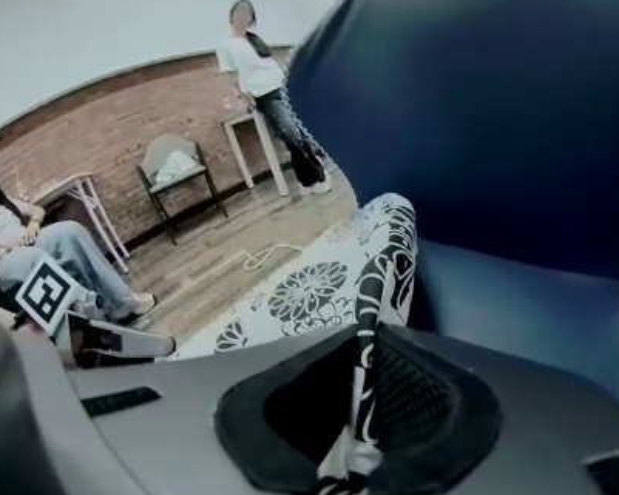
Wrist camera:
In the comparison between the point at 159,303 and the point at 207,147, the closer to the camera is the point at 159,303.
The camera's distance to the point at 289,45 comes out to 2.09 metres.
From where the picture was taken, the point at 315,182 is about 1.74 metres away.
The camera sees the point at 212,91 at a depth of 1.98 metres.
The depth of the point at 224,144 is 2.25 metres.
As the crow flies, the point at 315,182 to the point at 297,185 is 0.42 metres.
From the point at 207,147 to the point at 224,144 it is 0.18 metres.
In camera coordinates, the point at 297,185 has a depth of 2.13 metres.
